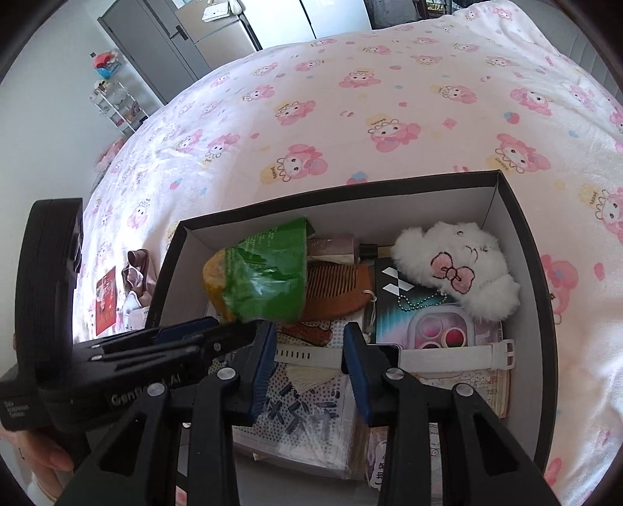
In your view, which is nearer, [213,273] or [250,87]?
[213,273]

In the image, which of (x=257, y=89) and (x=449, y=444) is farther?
(x=257, y=89)

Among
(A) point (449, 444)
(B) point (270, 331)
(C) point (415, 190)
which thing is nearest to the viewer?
(A) point (449, 444)

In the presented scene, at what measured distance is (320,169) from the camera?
31.1 centimetres

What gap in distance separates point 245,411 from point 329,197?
0.15 m

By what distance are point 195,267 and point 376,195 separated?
195 millimetres

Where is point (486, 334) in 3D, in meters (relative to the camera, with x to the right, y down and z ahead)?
(0.124, 0.048, 0.128)

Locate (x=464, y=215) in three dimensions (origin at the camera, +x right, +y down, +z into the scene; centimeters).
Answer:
(12.3, -4.0, 15.8)

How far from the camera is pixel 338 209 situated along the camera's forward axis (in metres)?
0.18

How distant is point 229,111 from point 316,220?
0.48 meters

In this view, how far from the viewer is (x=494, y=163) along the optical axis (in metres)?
0.22

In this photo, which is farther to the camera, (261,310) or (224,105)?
(224,105)

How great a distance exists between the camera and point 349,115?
34.8cm

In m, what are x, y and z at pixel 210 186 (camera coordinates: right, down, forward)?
(-0.166, -0.136, 0.371)

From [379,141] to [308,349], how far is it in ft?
0.95

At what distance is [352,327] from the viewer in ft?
0.36

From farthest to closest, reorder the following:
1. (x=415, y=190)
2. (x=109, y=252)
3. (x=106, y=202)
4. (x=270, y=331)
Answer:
(x=106, y=202) → (x=109, y=252) → (x=415, y=190) → (x=270, y=331)

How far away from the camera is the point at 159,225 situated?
38.2 cm

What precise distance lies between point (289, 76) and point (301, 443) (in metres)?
0.69

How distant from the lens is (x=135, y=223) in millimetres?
421

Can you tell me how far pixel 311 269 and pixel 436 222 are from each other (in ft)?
0.37

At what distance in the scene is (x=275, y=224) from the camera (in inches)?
7.99

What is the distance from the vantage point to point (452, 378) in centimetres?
12.6
